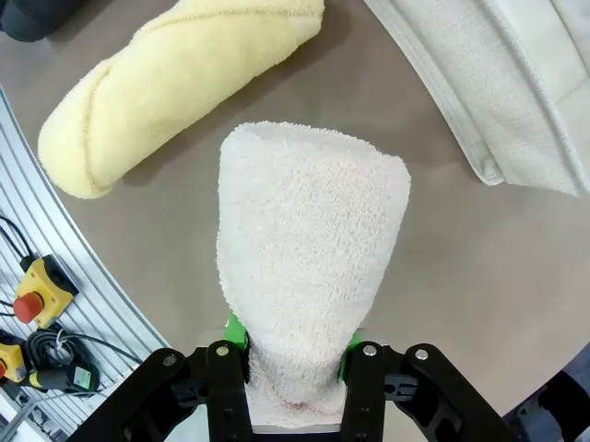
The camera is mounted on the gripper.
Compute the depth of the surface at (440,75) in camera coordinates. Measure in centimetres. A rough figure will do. 22 cm.
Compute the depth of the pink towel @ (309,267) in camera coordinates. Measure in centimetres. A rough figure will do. 10 cm.
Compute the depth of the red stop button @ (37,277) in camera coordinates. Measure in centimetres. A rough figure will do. 37 cm.
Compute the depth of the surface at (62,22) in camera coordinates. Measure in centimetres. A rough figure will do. 20 cm.
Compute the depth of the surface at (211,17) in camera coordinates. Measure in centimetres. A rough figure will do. 16 cm.
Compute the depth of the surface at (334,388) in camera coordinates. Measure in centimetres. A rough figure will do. 12 cm.
